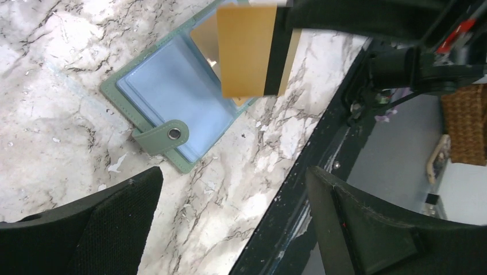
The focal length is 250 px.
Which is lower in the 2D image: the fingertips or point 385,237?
point 385,237
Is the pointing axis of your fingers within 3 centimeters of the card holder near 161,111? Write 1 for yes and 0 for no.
0
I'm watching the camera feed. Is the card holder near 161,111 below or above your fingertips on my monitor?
above
